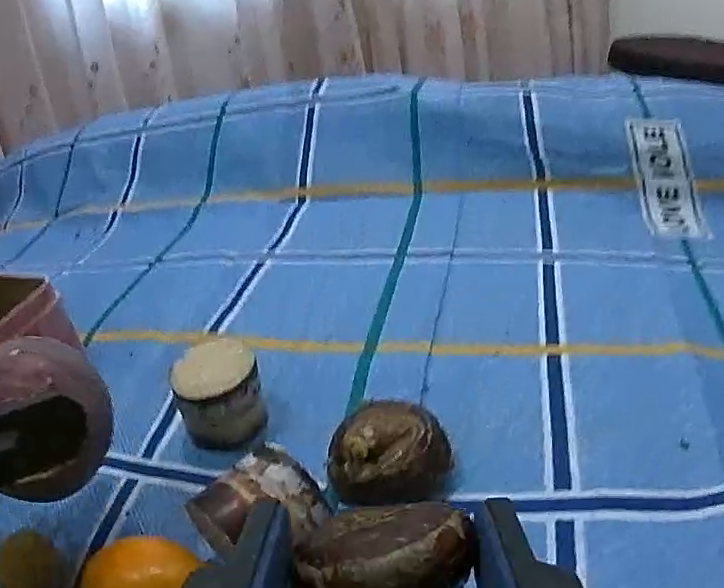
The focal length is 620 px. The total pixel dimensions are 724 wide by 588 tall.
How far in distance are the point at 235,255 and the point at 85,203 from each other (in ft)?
0.672

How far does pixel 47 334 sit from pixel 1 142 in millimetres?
973

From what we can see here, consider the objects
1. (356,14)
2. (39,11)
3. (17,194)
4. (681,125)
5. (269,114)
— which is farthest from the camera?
(356,14)

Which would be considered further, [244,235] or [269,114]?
[269,114]

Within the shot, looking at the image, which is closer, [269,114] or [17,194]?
[269,114]

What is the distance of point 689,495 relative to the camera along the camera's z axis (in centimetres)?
16.0

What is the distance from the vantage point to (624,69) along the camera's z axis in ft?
5.887

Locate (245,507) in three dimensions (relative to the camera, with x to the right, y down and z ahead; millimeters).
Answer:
(-31, 56, 153)

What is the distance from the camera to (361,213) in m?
0.371

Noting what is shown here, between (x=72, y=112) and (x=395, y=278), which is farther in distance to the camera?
(x=72, y=112)

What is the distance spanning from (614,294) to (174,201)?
0.316 metres

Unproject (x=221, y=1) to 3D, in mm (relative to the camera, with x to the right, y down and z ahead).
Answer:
(-306, -646, 1215)

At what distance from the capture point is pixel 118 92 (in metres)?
1.098

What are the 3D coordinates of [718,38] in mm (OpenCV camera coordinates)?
(1345, -1018, 1924)

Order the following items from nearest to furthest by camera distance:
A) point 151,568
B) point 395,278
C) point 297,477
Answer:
point 151,568 → point 297,477 → point 395,278

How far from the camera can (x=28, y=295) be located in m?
0.279

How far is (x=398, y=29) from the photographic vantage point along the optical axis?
1.534 meters

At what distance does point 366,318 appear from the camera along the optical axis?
0.275 meters

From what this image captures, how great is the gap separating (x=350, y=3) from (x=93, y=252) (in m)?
1.196

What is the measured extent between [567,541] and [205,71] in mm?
1311

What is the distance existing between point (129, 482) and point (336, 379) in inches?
3.56

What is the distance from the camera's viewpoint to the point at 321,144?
1.361 feet

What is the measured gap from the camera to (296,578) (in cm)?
10.4
